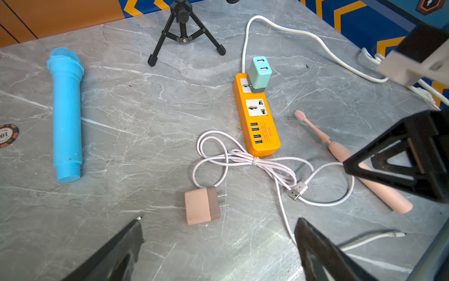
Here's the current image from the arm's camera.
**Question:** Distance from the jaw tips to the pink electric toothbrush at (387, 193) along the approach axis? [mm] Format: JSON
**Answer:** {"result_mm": 125}

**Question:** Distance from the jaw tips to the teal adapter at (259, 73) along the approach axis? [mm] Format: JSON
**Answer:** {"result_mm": 215}

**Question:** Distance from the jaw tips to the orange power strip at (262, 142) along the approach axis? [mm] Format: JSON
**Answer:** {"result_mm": 164}

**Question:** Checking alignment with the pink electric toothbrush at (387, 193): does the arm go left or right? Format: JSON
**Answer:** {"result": "right"}

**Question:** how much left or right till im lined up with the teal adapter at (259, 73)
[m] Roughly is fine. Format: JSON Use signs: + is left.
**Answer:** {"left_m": -0.07}

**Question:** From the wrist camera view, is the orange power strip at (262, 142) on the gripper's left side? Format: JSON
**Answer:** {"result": false}

